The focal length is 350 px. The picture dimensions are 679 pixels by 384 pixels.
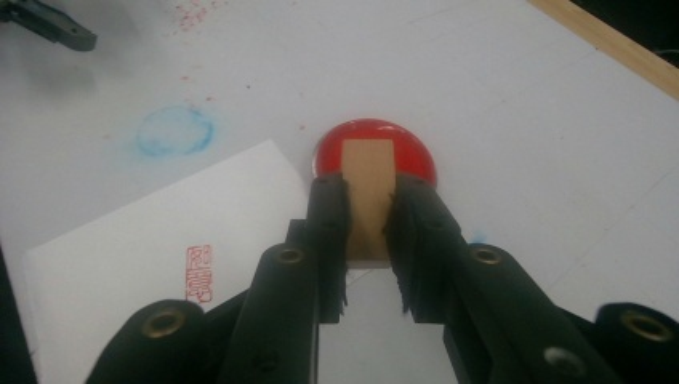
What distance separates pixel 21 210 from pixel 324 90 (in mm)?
205

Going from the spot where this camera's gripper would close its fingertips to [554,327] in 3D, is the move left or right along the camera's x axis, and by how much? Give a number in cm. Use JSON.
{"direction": "right", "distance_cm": 2.6}

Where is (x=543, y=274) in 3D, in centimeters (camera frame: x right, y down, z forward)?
(12.4, 4.9, 20.8)

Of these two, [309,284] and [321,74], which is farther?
[321,74]

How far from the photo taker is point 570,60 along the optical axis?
32.9 centimetres

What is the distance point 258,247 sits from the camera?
0.198 metres

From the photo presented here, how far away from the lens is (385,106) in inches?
10.55

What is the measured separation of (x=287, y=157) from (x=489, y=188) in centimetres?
13.9

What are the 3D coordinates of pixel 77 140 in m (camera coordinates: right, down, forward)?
(-0.169, -0.034, 0.223)

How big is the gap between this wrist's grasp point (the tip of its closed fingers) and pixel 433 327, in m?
0.105

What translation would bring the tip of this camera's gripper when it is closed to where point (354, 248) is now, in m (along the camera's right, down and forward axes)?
(-0.004, 0.008, -0.012)

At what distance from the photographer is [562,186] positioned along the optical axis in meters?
0.246

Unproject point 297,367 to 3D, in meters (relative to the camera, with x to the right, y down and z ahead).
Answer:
(-0.006, 0.025, 0.049)

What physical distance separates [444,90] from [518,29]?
0.136 m

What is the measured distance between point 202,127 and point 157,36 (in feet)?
0.356

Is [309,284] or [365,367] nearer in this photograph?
[309,284]

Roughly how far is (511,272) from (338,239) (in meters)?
0.037

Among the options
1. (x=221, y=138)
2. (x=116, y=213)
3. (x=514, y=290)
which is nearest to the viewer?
(x=514, y=290)

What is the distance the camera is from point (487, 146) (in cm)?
25.8

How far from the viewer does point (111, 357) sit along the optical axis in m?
0.052

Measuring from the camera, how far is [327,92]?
0.270 meters

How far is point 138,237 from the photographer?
7.62 inches

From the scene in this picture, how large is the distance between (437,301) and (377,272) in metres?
0.118

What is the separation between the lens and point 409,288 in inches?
3.24

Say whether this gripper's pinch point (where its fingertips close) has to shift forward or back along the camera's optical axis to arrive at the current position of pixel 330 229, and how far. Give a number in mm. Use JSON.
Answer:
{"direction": "back", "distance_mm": 31}

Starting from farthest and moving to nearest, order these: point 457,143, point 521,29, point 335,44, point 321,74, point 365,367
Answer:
point 521,29
point 335,44
point 321,74
point 457,143
point 365,367

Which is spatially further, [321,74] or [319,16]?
[319,16]
